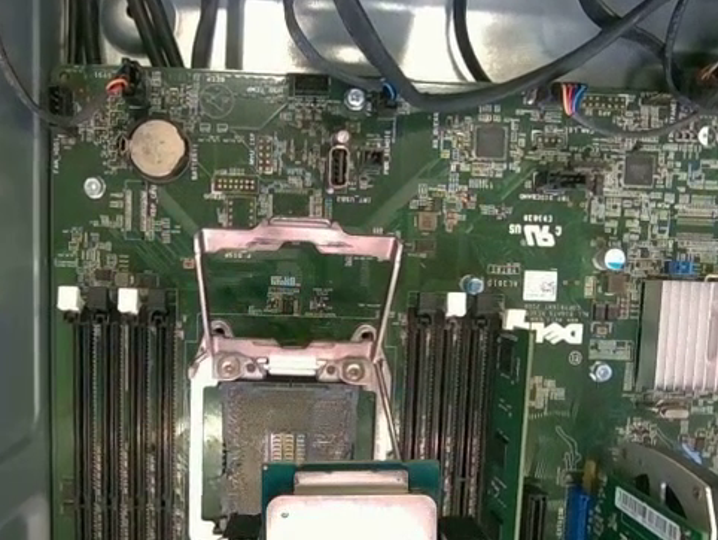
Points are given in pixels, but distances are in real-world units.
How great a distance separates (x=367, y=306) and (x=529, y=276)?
0.210ft

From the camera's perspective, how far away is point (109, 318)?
0.21m

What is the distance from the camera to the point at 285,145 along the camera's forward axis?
0.728 ft

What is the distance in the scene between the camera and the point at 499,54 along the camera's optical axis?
24.3 cm

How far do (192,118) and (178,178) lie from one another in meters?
0.02

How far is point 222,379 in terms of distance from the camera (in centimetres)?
21.5

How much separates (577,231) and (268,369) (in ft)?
0.42

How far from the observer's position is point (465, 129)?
230 mm

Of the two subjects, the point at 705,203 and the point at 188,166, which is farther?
the point at 705,203

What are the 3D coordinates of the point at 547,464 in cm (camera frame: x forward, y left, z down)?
(23.5, -7.5, 7.8)

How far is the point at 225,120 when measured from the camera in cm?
21.9

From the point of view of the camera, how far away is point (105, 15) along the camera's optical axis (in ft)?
0.75

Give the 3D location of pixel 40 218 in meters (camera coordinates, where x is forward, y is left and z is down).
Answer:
(0.207, 0.116, -0.019)

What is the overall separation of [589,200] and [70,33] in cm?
21.0

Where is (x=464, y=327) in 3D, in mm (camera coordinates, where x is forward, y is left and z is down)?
(226, -39, 22)

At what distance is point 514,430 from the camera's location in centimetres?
20.4

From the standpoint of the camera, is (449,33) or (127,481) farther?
(449,33)

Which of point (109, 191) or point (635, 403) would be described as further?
point (635, 403)

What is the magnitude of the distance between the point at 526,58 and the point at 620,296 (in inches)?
3.98

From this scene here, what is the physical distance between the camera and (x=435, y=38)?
0.789 ft

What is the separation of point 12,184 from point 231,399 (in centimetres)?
10.6
